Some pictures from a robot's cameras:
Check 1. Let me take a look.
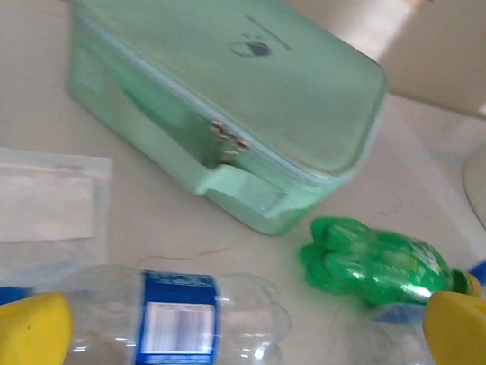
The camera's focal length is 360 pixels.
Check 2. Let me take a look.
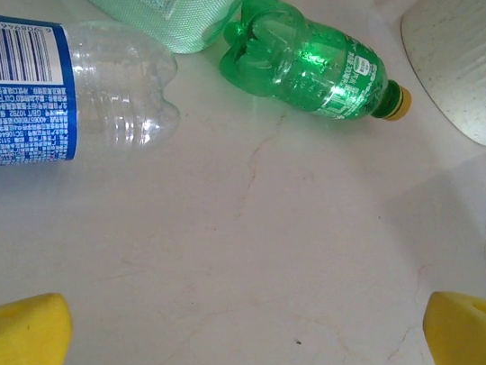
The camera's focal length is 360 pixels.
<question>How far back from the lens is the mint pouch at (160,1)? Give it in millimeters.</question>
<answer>The mint pouch at (160,1) sits about 196mm away.</answer>
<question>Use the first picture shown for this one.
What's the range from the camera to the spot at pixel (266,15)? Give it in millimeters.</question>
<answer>It's 343mm away.</answer>
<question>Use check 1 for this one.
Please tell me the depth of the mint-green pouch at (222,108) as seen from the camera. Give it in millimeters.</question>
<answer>That's 240mm.</answer>
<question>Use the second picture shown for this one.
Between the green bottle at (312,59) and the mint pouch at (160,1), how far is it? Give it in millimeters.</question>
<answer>It's about 97mm.</answer>
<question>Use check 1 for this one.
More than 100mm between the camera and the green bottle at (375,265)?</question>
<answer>Yes</answer>
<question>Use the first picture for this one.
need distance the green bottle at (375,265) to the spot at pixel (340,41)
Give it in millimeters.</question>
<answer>My estimate is 238mm.</answer>
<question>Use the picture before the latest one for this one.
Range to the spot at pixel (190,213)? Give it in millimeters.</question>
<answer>That's 287mm.</answer>
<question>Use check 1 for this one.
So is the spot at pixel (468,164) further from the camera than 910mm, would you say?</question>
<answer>No</answer>
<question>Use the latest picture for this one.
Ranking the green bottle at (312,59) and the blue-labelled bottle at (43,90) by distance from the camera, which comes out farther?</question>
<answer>I think the green bottle.</answer>
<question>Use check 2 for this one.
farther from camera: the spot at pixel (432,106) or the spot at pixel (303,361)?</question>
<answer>the spot at pixel (432,106)</answer>
